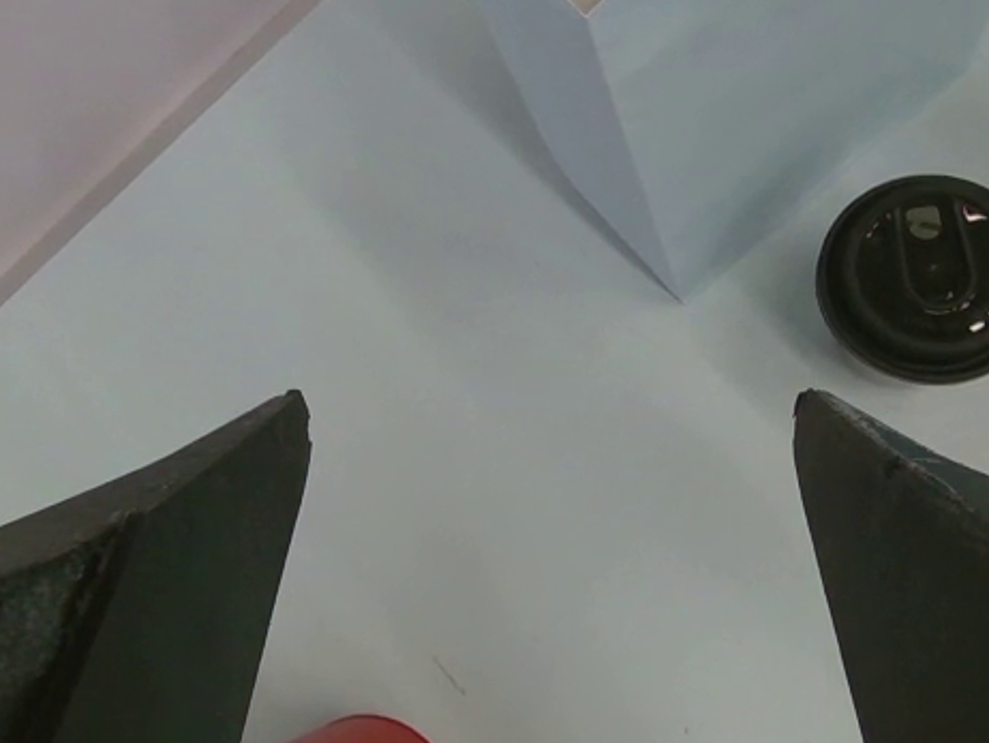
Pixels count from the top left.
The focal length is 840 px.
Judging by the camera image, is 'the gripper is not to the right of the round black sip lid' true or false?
true
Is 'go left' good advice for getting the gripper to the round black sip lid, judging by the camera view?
no
